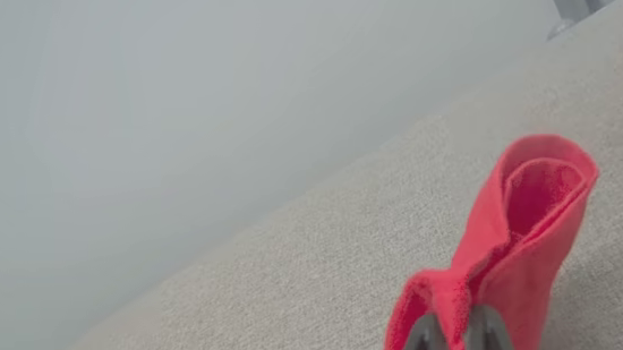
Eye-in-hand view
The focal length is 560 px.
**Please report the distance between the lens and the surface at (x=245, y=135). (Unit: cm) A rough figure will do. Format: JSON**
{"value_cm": 73}

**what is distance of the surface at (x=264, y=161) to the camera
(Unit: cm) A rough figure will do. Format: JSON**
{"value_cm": 74}

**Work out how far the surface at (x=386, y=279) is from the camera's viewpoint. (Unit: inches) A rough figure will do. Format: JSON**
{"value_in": 10}

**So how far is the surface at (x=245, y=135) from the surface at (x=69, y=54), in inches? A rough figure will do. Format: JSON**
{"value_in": 7}

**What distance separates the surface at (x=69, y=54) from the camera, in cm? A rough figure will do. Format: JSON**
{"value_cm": 69}

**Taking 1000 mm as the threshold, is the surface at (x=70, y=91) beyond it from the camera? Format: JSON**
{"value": false}

